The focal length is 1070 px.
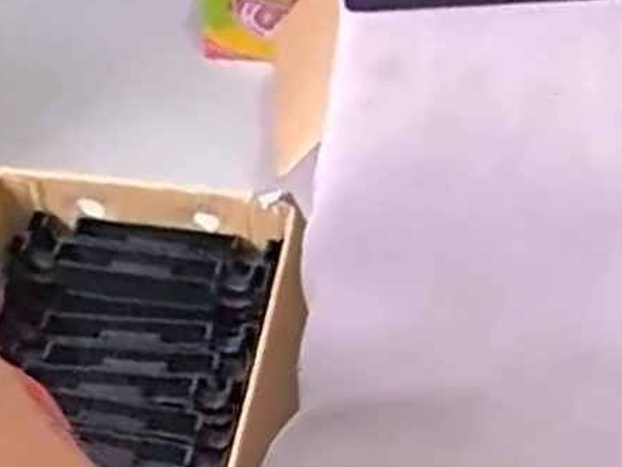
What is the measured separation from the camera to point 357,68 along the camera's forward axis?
1.178ft

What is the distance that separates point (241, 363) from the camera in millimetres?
824

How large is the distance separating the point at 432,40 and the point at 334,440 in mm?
162

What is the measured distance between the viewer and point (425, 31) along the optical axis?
0.37 metres

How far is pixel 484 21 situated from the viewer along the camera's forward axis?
0.38 meters

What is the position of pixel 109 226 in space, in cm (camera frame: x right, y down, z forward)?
(-15.8, -0.6, 84.2)

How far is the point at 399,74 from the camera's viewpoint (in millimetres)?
357

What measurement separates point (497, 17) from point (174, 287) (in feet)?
1.63

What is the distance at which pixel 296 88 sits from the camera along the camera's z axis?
1.23 metres

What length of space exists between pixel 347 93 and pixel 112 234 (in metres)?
0.53

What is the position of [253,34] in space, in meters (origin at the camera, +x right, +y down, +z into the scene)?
(-0.065, -0.223, 1.196)

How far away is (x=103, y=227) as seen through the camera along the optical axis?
2.757 ft

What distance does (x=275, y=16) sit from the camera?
116.4 cm

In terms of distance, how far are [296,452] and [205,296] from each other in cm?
57.3

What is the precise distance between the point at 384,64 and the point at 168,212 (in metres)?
0.51

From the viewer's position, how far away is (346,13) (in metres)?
0.38

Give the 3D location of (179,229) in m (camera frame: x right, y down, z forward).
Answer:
(-0.102, -0.003, 0.837)

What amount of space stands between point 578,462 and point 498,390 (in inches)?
1.01
